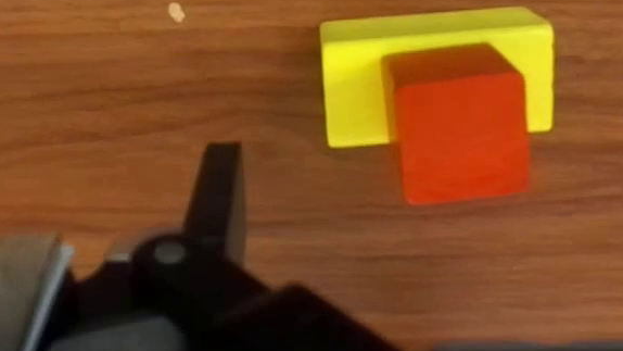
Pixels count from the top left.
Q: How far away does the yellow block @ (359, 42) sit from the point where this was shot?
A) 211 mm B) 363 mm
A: A)
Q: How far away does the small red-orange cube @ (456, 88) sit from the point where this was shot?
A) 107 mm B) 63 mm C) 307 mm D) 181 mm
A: D)
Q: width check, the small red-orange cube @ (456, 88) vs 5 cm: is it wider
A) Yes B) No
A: B)
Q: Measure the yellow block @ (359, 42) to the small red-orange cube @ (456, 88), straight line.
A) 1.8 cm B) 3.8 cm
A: B)
